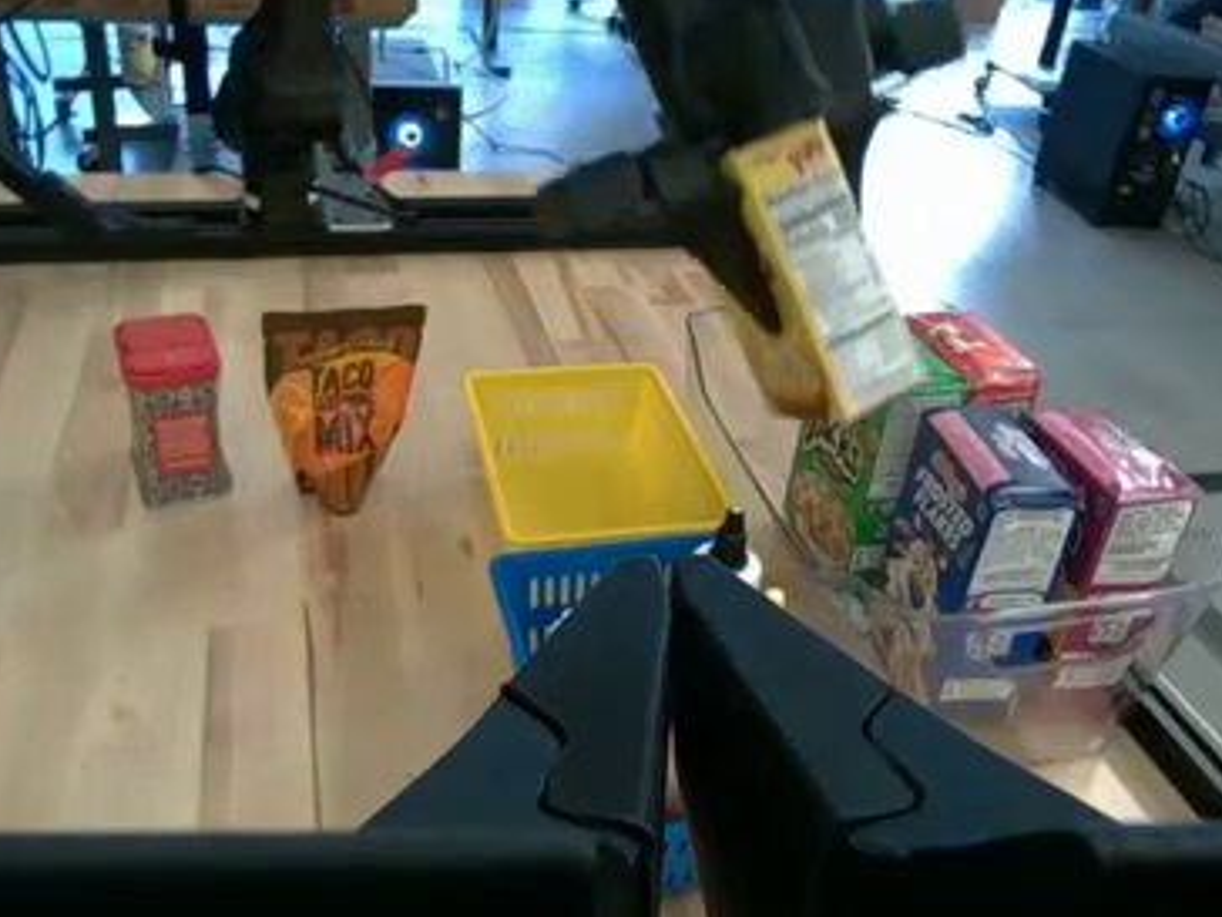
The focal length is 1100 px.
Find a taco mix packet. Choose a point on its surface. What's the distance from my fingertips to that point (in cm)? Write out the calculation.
Where the fingertips would meet: at (691, 621), depth: about 10.9 cm
Taco mix packet: at (340, 354), depth: about 54.6 cm
Forward = object depth - fingertip depth = 54.6 - 10.9 = 43.7 cm
Right of the fingertips: about -13.2 cm
Down from the fingertips: about -5.8 cm
Total distance = sqrt(forward^2 + right^2 + down^2) = sqrt(43.7^2 + (-13.2)^2 + (-5.8)^2) = 46.0 cm
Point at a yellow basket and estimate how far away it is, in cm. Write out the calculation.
Location: (602, 478)
Opposite edges: (483, 461), (698, 442)
Span in pixels = sqrt((698 - 483)^2 + (461 - 442)^2) = 216 px
Actual span: about 12.3 cm
Distance from the camera = focal length * actual span / span in pixels = 1100 * 12.3 / 216 = 62.6 cm
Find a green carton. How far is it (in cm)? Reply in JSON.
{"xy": [847, 455], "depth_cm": 53.1}
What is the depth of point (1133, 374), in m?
2.562
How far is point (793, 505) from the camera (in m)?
0.597
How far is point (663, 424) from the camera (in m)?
0.609
